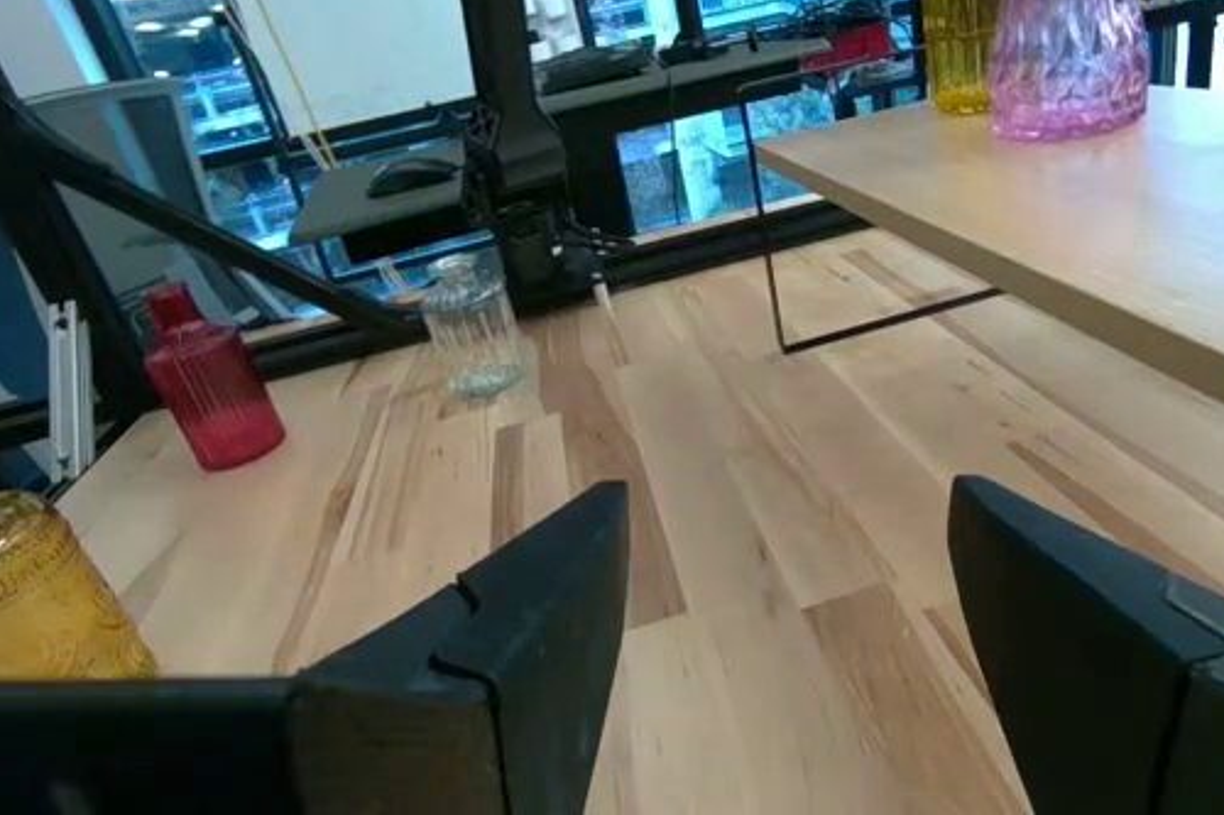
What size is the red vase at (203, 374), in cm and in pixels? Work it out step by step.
Physical span ≈ 13.1 cm
Edge pixels: (159, 286), (247, 461)
Span in the image = √((247 - 159)² + (461 - 286)²) = 196 px
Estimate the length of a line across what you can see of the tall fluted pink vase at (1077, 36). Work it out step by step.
Physical span ≈ 6.3 cm
Edge pixels: (995, 36), (1146, 36)
Span in the image = 1146 - 995 = 151 px
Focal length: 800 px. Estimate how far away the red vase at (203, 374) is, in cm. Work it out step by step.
Depth = focal length × physical span / span in the image = 800 × 13.1 / 196 = 53.5 cm
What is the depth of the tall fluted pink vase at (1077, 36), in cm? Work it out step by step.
Depth = focal length × physical span / span in the image = 800 × 6.3 / 151 = 33.4 cm
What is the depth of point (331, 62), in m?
2.93
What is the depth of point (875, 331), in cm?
56.2
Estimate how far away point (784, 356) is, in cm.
55.6
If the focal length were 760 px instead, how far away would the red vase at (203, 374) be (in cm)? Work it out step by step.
Depth = focal length × physical span / span in the image = 760 × 13.1 / 196 = 50.8 cm
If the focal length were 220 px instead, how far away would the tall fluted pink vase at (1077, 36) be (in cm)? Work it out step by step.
Depth = focal length × physical span / span in the image = 220 × 6.3 / 151 = 9.2 cm
